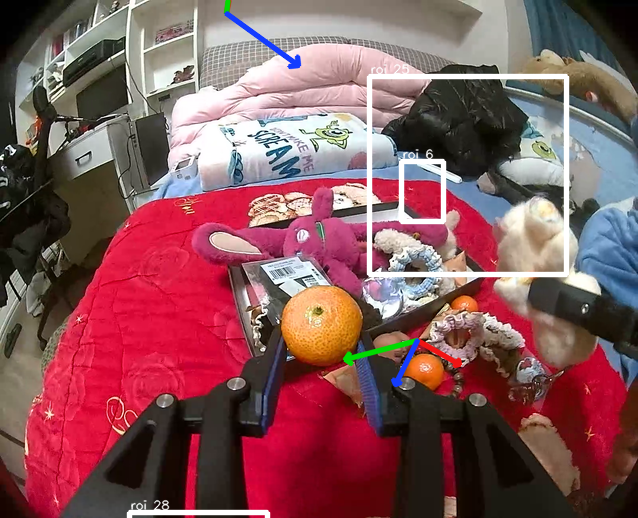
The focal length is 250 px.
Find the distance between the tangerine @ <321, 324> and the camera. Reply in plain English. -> Measured from the camera, the tangerine @ <321, 324> is 4 inches away.
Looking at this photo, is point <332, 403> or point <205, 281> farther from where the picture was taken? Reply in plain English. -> Of point <332, 403> and point <205, 281>, the more distant from the viewpoint is point <205, 281>.
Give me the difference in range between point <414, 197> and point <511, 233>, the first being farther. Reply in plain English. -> Point <414, 197> is more remote from the camera than point <511, 233> by 16 inches.
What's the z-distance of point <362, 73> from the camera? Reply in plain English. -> Along the camera's viewing axis, point <362, 73> is 29 inches out.
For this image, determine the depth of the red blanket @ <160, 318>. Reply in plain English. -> The scene depth at the red blanket @ <160, 318> is 10 inches.
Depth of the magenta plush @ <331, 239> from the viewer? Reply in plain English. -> The distance from the camera to the magenta plush @ <331, 239> is 11 inches.
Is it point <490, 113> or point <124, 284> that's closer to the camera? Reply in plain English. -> Comparing point <490, 113> with point <124, 284>, the nearer to the camera is point <124, 284>.
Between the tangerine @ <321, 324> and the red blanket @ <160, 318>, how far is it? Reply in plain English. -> As the crow flies, the red blanket @ <160, 318> to the tangerine @ <321, 324> is 10 inches.
